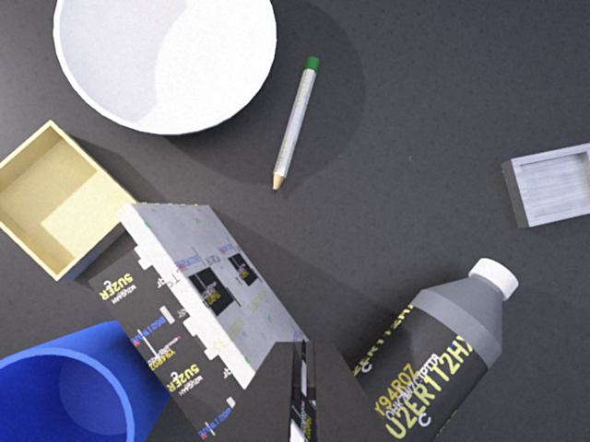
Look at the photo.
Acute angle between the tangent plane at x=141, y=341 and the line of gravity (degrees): 90 deg
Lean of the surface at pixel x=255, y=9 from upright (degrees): 29 deg
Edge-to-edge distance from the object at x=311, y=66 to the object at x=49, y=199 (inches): 3.7 in
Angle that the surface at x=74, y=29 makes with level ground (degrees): 63 deg
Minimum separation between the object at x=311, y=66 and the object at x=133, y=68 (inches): 1.4 in
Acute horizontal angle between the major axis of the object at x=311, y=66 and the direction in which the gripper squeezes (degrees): 74 deg
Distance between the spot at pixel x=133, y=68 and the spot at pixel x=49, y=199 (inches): 4.5 in
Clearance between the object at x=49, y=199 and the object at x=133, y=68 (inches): 1.1 in
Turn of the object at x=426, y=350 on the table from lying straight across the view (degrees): 47 deg
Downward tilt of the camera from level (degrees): 80 deg
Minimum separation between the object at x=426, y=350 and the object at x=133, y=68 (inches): 7.1 in
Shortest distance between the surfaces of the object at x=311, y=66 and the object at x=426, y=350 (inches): 5.0 in
